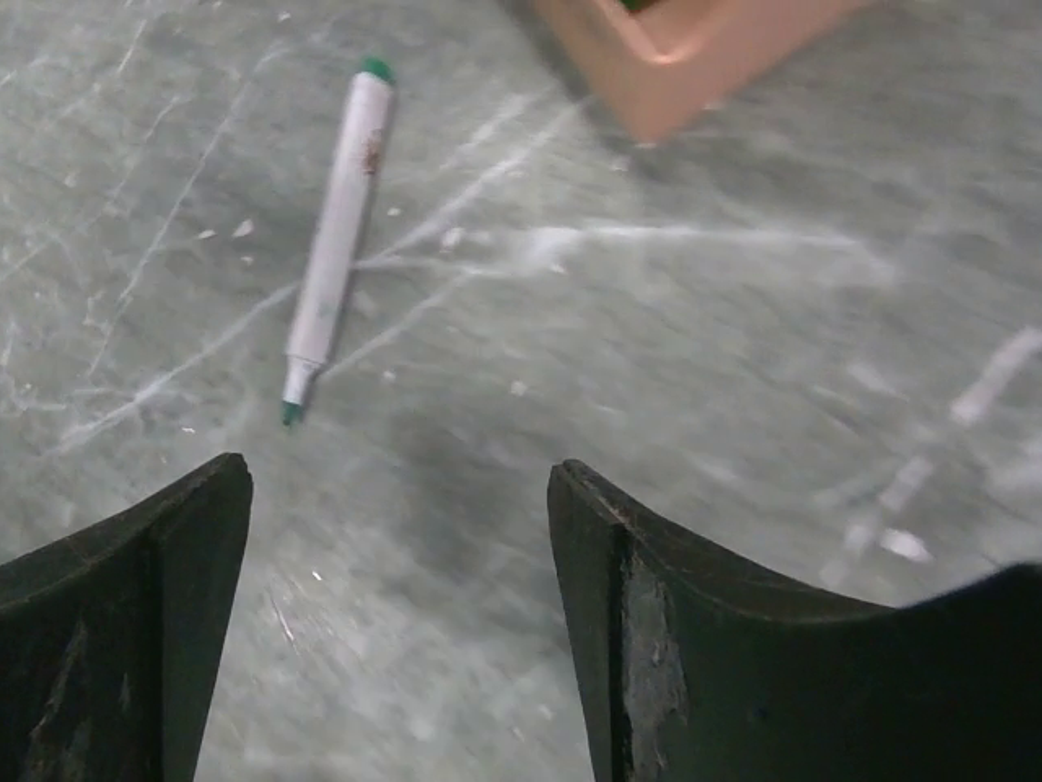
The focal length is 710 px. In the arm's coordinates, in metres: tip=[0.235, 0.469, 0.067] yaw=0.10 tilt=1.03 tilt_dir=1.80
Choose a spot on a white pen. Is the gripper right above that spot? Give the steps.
White pen: at (372, 85)
Going straight down, the gripper lands at: (449, 479)
Offset right in the picture ≈ -0.020 m
Offset up in the picture ≈ 0.118 m
Picture right, in the arm's axes = (cos(yaw), sin(yaw)) = (cos(0.10), sin(0.10)) = (0.995, 0.100)
Picture up, in the arm's axes = (-sin(yaw), cos(yaw)) = (-0.100, 0.995)
Move = offset right × picture right + offset up × picture up = -0.020 × (0.995, 0.100) + 0.118 × (-0.100, 0.995) = (-0.032, 0.115) m
Target = tip + move = (0.235, 0.469) + (-0.032, 0.115) = (0.203, 0.584) m
Distance to move = √((-0.032)² + 0.115²) = 0.119 m
Lined up (within 0.02 m)? 0.119 ≥ 0.02, so no
